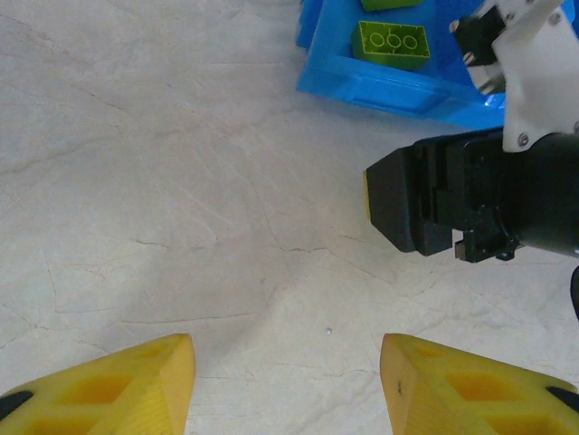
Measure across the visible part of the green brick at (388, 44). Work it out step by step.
Actual span ≈ 6.8 cm
Opposite edges: (352, 41), (428, 49)
Span in pixels = sqrt((428 - 352)^2 + (49 - 41)^2) = 76 px
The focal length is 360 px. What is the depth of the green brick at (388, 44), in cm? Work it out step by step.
Depth = focal length * actual span / span in pixels = 360 * 6.8 / 76 = 32.2 cm
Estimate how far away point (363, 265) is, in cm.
27.7
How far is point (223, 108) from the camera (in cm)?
28.1
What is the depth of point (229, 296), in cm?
24.9
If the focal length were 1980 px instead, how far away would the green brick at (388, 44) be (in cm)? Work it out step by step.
Depth = focal length * actual span / span in pixels = 1980 * 6.8 / 76 = 177.2 cm
